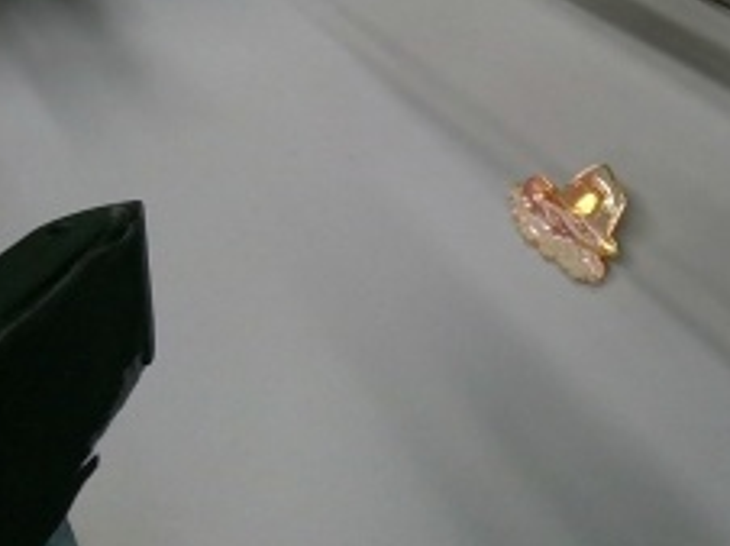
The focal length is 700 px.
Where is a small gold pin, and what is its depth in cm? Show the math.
Location: (566, 218)
Edge pixels: (518, 224), (615, 224)
Size in pixels = 615 - 518 = 97 px
Real size ≈ 2.9 cm
Depth = focal length × real size / size in pixels = 700 × 2.9 / 97 = 20.9 cm
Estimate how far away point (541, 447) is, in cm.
17.8
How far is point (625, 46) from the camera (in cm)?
24.1
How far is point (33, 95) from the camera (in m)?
0.309
